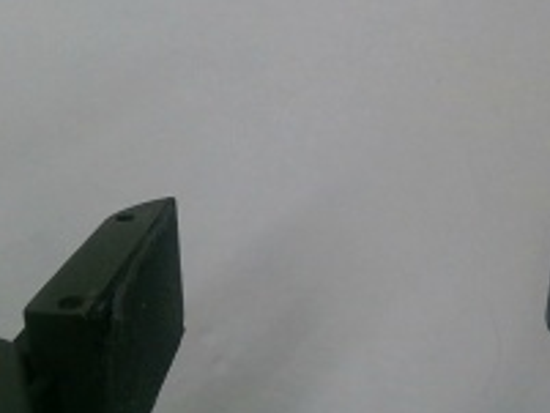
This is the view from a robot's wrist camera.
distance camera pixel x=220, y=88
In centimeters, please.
20.0 cm.
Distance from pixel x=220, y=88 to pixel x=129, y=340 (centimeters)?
13.5 cm.
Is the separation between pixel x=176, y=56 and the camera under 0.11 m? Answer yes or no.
No.
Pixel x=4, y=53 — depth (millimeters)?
191 mm.
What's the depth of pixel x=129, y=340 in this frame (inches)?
3.1 in.
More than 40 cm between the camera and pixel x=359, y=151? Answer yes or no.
No.
